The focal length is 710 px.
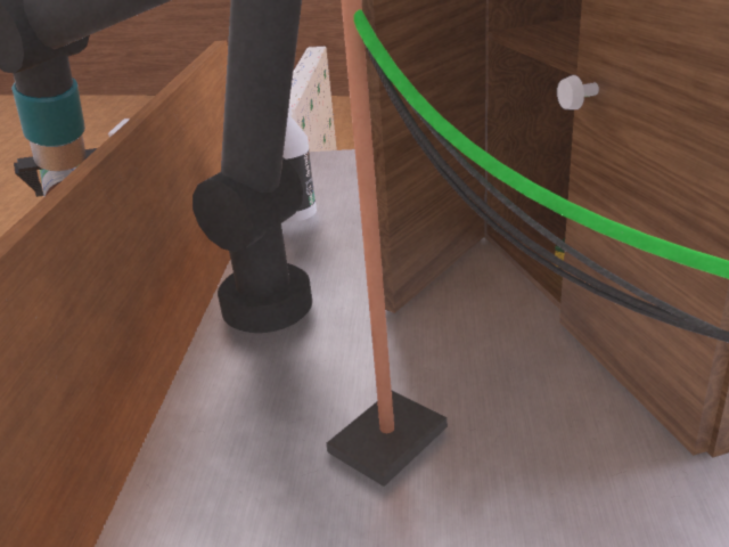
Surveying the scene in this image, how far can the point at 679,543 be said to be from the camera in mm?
512

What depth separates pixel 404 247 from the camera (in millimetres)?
772

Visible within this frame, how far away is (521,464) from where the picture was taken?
0.588 m

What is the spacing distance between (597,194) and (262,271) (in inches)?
13.70

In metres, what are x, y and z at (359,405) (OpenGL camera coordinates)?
(-0.005, -0.123, -0.666)

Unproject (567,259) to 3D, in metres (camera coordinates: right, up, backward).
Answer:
(0.199, 0.014, -0.705)

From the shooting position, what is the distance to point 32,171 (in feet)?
2.861

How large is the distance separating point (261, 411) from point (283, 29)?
1.136 feet

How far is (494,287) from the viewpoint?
824 millimetres

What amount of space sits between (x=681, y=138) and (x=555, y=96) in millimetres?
366

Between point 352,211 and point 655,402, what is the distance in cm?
53.5

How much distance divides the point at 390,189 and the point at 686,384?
0.324 metres

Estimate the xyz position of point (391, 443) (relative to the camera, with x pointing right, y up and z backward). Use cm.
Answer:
(2.2, -14.3, -59.8)

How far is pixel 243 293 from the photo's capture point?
0.785 m

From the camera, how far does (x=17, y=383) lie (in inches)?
22.17

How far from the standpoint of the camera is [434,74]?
0.734 meters

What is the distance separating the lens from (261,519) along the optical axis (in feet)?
1.831

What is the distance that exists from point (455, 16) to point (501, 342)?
1.112 feet
